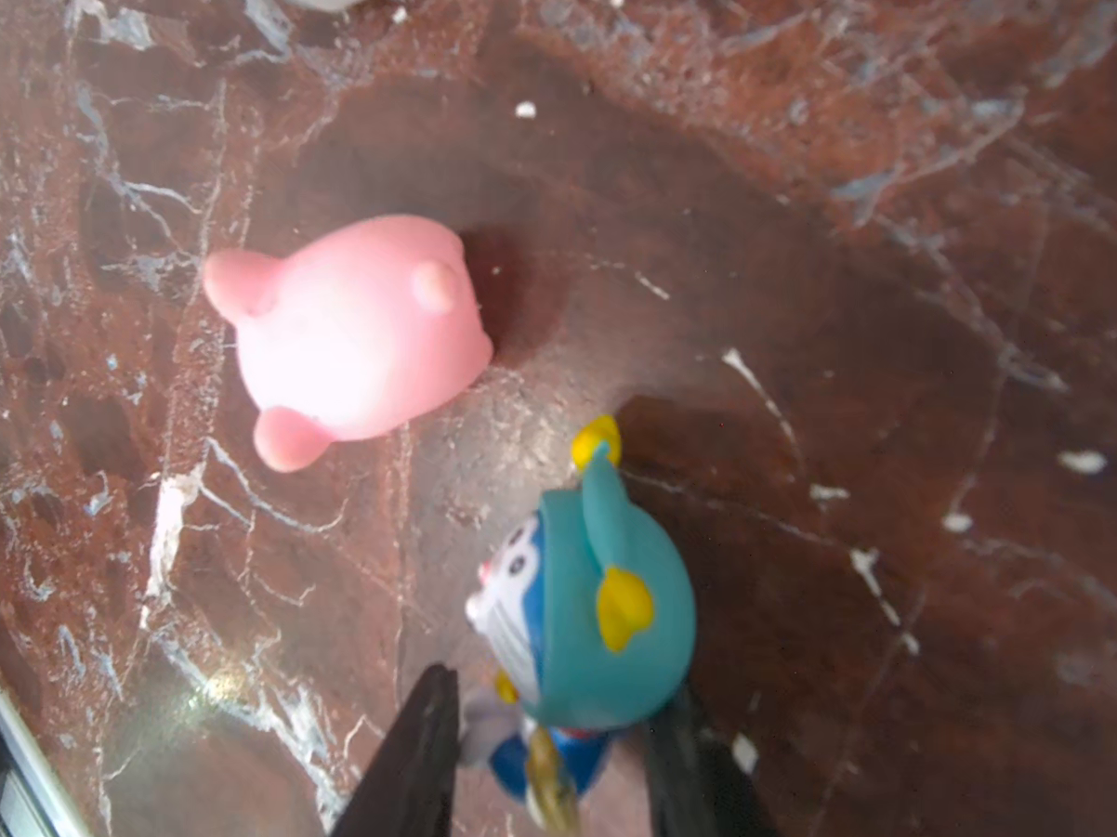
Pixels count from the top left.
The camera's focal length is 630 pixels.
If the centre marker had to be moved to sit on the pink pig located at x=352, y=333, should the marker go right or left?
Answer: left
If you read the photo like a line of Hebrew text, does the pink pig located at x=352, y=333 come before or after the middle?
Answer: after
